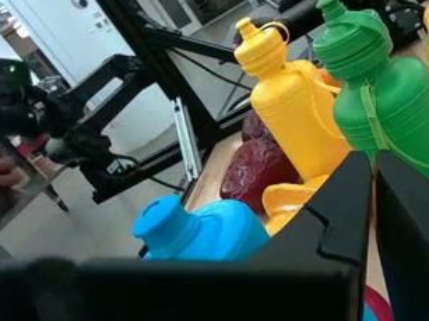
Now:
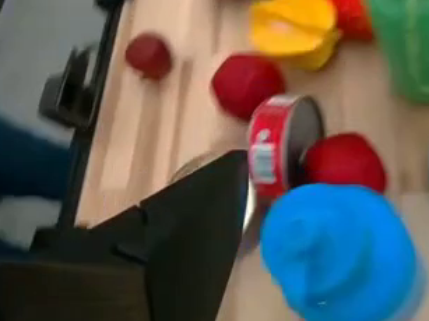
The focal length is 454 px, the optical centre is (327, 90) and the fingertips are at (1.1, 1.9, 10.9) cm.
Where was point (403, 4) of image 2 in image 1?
[361, 103]
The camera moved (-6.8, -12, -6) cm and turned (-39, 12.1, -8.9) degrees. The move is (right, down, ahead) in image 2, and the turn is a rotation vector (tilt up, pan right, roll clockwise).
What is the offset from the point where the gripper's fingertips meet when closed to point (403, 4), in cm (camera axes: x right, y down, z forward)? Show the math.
Match in image 1: (361, 103)
Lens distortion: small
Corrected for the turn = (361, 103) rotated by (39, -12.1, 8.9) degrees = (283, -259)
Shift in y = -259 - 4 = -263 px
Pixels from centre = -259 - 90 = -349 px
Depth = (focal length * move down - pixels from centre * move ahead) / shift = (454 * (-12) - (-349) * (-6)) / (-263) = (-5448 - 2094) / (-263) = -7542 / (-263) = 28.7 cm
Right of the camera = (x - centre x) * depth / focal length = (403 - 327) * 28.7 / 454 = 4.8 cm
Down from the camera = (y - centre y) * depth / focal length = (4 - 90) * 28.7 / 454 = -5.4 cm
Offset = (right, down, depth) - fingertips = (4.8, -5.4, 28.7) - (1.1, 1.9, 10.9) = (3.7, -7.3, 17.8) cm
Between the fingers? no
